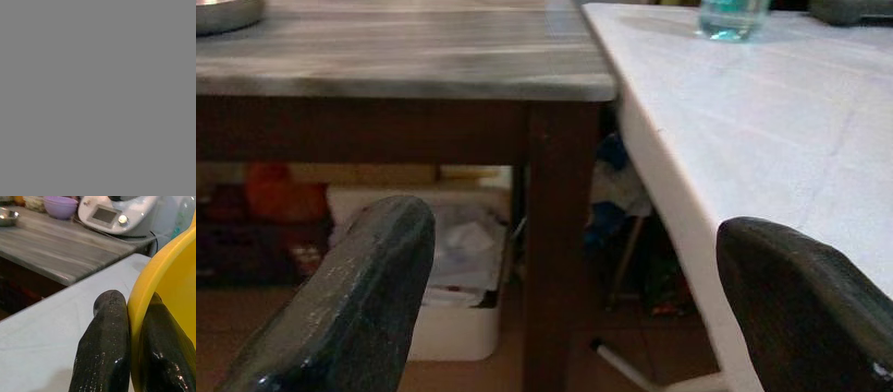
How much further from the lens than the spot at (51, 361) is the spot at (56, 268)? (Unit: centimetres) 20.9 centimetres.
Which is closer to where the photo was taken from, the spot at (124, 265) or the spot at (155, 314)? The spot at (155, 314).
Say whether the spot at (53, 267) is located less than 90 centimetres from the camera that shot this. Yes.
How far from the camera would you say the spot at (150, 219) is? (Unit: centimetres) 75.3 centimetres.
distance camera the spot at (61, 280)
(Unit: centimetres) 38.7 centimetres.
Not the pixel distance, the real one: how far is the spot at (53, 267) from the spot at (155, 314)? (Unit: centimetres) 37.1 centimetres.
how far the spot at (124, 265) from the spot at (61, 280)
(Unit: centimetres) 19.8 centimetres.
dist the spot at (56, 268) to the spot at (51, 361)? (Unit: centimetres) 24.5 centimetres.
